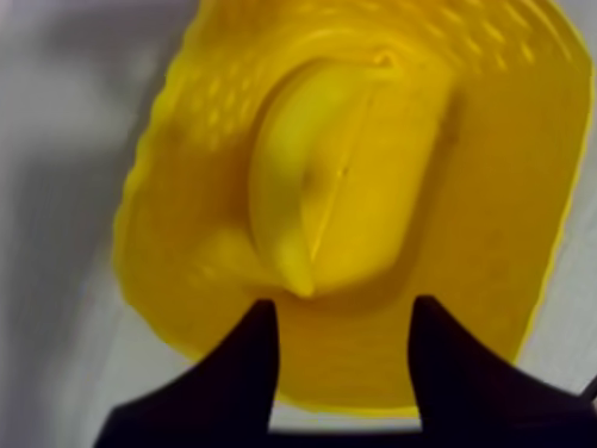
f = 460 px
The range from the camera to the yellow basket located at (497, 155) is 23.9 cm.
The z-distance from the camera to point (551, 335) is 30.6 cm.
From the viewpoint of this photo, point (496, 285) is 21.3 cm away.
